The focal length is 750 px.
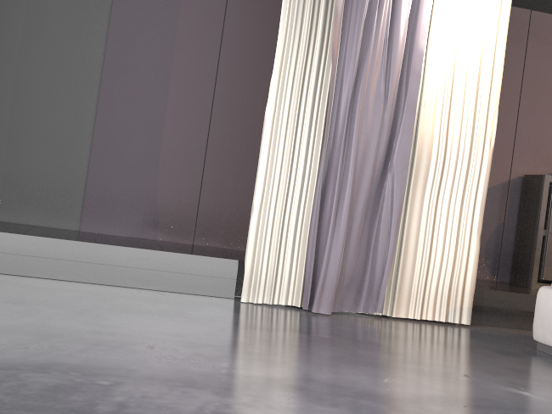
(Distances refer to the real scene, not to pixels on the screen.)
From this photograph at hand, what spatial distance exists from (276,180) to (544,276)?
2.97 metres

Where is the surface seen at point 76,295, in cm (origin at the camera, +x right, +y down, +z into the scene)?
(-130, 58, 493)

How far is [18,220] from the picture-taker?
643 cm

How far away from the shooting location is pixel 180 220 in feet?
22.0

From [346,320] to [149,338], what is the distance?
198 cm

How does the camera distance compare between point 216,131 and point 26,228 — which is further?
point 216,131

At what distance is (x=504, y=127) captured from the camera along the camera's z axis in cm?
737

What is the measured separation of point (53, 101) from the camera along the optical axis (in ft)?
21.2

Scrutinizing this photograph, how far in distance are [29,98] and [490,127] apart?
3877 mm

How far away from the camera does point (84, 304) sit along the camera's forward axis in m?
4.65

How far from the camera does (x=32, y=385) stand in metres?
2.77

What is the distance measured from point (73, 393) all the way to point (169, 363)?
71cm

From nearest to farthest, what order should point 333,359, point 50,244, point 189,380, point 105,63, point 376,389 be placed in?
point 189,380 < point 376,389 < point 333,359 < point 50,244 < point 105,63

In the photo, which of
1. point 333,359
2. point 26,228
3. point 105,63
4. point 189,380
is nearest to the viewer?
point 189,380

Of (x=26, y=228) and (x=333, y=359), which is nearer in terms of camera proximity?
(x=333, y=359)

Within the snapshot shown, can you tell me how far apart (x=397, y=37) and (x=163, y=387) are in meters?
3.64

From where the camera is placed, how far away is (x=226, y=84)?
675 centimetres

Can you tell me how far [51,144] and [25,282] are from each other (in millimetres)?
1688

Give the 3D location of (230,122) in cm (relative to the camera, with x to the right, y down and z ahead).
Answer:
(-41, -77, 678)

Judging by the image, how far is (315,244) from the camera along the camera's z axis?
5.60m

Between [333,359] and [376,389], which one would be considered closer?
[376,389]

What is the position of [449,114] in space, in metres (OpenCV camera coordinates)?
(1.39, -0.74, 6.00)

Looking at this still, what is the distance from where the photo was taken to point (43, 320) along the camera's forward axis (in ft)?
13.1
